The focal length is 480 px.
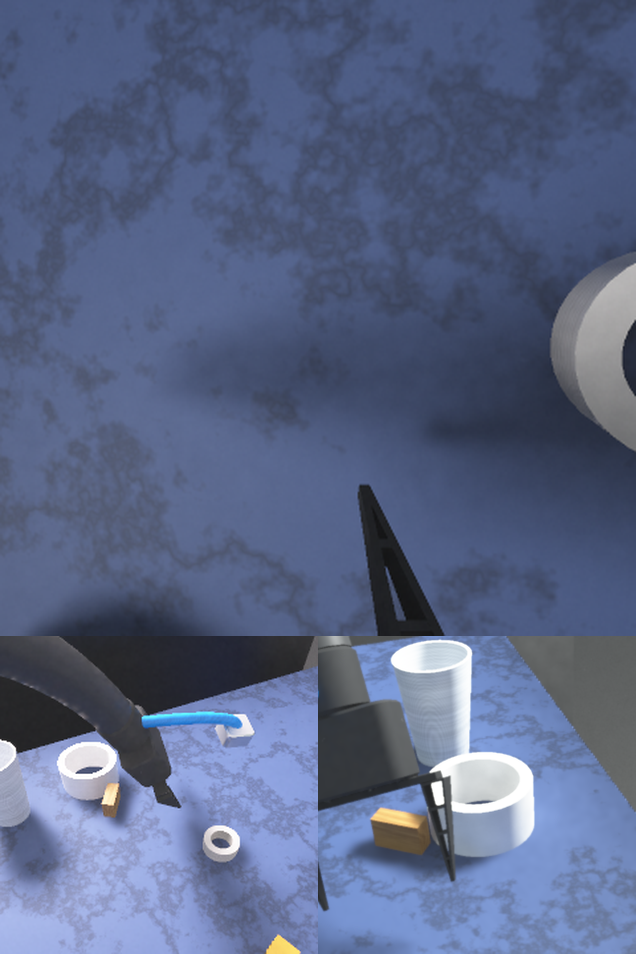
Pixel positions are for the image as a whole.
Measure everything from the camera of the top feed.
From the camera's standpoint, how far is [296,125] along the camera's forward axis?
5.67 inches

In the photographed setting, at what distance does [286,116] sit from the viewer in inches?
5.69

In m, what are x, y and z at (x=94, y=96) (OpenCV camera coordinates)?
(-0.076, -0.074, 0.154)

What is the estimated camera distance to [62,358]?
6.46 inches

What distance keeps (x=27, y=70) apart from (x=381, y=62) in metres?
0.121

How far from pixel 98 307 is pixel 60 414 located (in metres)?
0.043

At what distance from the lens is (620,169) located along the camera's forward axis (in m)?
0.132

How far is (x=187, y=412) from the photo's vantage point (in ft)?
0.517

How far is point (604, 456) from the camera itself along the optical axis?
0.138m

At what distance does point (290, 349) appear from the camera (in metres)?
0.150

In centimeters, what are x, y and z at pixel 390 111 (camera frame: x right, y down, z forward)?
(2.0, -5.9, 14.0)

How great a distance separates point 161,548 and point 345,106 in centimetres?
15.8

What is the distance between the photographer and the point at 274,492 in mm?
155

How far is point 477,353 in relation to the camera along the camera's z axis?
0.141 m

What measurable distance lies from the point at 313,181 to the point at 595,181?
0.075 metres

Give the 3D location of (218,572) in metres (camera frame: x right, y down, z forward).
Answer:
(-0.035, 0.087, 0.161)
